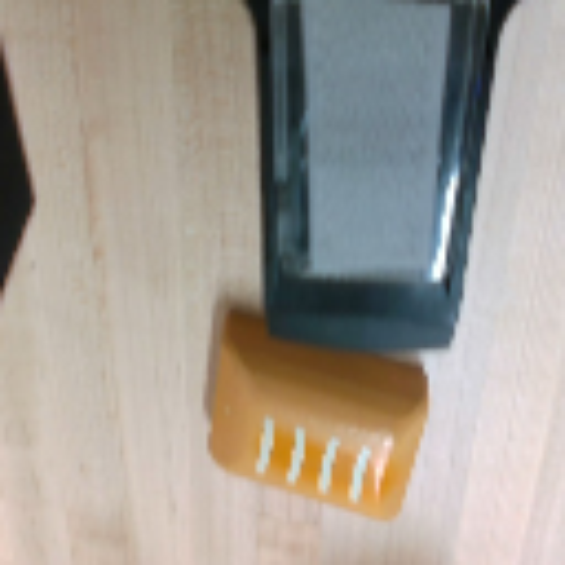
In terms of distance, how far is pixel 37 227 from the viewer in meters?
0.220

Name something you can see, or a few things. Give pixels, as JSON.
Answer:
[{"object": "handle", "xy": [364, 165]}]
